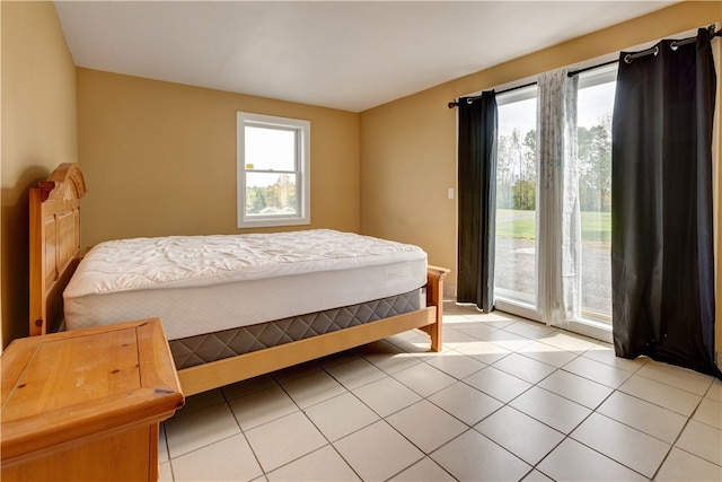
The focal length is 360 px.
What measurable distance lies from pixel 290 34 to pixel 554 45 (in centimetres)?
217

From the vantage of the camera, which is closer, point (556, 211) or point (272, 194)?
point (556, 211)

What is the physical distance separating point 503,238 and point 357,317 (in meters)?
2.05

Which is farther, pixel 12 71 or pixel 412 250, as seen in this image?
pixel 412 250

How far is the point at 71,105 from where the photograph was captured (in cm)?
314

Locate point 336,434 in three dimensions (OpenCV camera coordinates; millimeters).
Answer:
(-115, 913, 1706)

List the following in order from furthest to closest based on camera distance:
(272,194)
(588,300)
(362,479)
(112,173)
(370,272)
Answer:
(272,194), (112,173), (588,300), (370,272), (362,479)

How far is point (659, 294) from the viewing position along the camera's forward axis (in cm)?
244

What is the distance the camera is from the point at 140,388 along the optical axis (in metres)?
0.91

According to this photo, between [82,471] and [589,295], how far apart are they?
3284 millimetres

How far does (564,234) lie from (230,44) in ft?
10.3

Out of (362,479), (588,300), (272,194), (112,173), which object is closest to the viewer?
(362,479)

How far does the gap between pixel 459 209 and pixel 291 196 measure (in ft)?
7.37

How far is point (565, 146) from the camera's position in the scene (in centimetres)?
291

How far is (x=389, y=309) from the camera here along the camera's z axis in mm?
2404

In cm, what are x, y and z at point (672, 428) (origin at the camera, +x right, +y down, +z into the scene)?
(150, 90, 174)

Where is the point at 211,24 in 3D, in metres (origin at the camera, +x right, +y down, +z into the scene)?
(-1.09, -1.58, 2.62)

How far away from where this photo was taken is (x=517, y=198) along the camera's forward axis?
345 cm

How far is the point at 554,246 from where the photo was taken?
303cm

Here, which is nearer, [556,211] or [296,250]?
[296,250]

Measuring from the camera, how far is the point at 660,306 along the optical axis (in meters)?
2.44

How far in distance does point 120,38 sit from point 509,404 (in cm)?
379

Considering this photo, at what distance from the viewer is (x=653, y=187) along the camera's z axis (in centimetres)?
244
